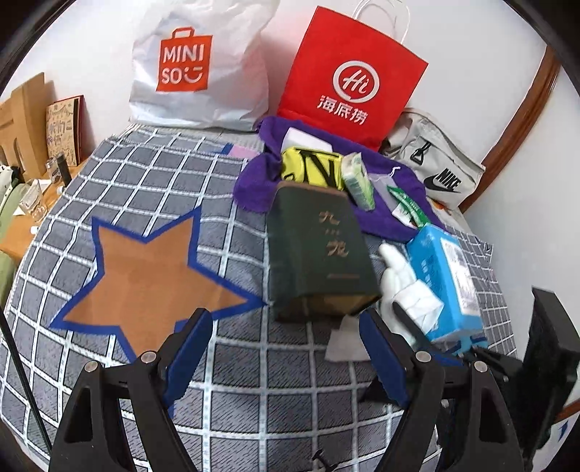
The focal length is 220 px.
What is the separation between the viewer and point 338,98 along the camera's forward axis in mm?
327

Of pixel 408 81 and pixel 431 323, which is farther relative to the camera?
pixel 408 81

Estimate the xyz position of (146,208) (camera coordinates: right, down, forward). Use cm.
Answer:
(-15.4, -4.8, 20.8)

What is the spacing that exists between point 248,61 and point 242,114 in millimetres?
98

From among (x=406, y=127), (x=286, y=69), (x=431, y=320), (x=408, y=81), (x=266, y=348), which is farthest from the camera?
(x=406, y=127)

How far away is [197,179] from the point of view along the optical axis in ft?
0.831

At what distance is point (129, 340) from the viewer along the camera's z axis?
0.135 metres

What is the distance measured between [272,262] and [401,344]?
14.4 cm

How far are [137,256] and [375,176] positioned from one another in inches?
16.09

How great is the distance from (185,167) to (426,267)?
0.350 m

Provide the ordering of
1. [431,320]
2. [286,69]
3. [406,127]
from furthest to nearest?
[406,127]
[286,69]
[431,320]

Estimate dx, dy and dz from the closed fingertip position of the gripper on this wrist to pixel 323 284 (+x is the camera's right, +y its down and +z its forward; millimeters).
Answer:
(26, -13, 22)

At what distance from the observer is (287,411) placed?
0.474 ft

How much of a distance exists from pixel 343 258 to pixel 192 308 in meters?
0.129

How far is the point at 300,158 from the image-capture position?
0.276 m

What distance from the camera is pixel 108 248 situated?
16.5 cm

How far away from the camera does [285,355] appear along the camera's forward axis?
17.4 centimetres

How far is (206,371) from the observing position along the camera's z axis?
0.478 ft

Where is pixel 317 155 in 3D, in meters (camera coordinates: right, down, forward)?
(0.046, -0.142, 0.302)

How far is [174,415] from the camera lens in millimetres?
117

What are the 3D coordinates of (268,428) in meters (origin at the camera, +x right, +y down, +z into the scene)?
(-0.014, 0.136, 0.132)

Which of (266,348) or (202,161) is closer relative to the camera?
(266,348)

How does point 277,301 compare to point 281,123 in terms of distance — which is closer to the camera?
point 277,301

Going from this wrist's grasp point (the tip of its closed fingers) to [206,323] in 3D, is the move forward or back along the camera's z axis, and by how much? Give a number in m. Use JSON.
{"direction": "back", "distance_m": 0.029}

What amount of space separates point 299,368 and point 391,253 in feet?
0.544

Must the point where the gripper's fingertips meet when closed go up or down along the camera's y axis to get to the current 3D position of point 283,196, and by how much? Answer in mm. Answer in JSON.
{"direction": "up", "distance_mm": 85}

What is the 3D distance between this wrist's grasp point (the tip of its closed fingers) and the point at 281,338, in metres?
0.065
